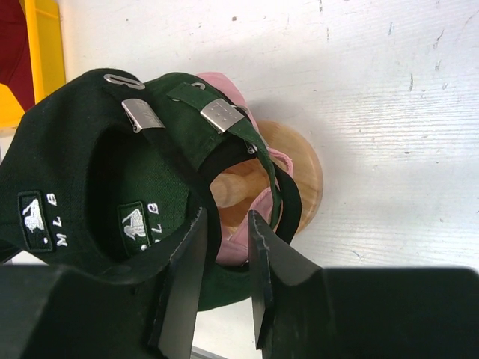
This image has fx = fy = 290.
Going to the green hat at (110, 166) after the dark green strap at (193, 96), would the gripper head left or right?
left
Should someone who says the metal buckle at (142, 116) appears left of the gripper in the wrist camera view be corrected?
no
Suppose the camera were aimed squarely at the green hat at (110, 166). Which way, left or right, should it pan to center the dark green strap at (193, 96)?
right
